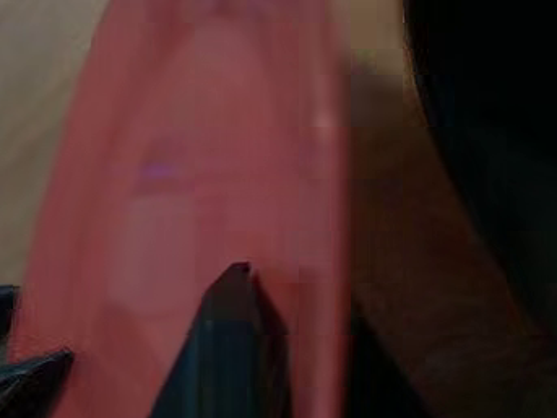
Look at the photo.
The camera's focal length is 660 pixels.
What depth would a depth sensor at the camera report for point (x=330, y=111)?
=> roughly 2.6 inches
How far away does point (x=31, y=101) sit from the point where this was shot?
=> roughly 12.3 inches
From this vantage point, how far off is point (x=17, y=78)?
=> roughly 13.6 inches
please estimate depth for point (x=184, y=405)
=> roughly 2.8 inches
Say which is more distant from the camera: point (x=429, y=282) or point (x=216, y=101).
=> point (x=216, y=101)
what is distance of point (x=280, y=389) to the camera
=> roughly 3.0 inches
